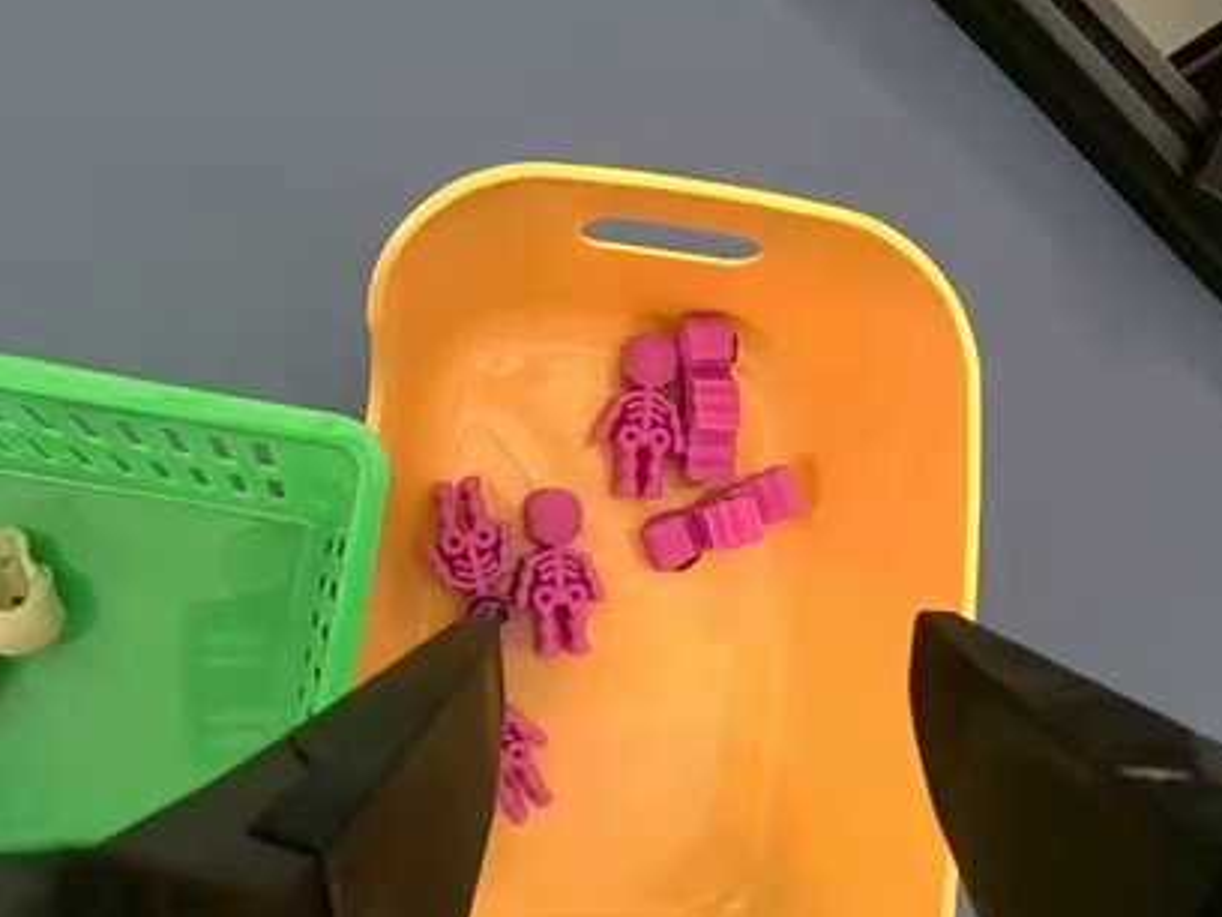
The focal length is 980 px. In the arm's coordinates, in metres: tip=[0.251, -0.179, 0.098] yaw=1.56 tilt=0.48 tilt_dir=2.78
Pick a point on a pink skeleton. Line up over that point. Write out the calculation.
Pink skeleton: at (555, 582)
Going straight down, the gripper lands at: (587, 637)
Error right in the image: about -0.006 m
Error up in the image: about 0.011 m
Image right, in the arm's axes = (cos(yaw), sin(yaw)) = (cos(1.56), sin(1.56)) = (0.011, 1.000)
Image up, in the arm's axes = (-sin(yaw), cos(yaw)) = (-1.000, 0.011)
Move = error right * image right + error up * image up = -0.006 * (0.011, 1.000) + 0.011 * (-1.000, 0.011) = (-0.011, -0.006) m
Goal = tip + move = (0.251, -0.179) + (-0.011, -0.006) = (0.240, -0.185) m
Length of the move = sqrt((-0.011)^2 + (-0.006)^2) = 0.013 m
Already lined up (within 0.02 m)? 0.013 < 0.02, so yes
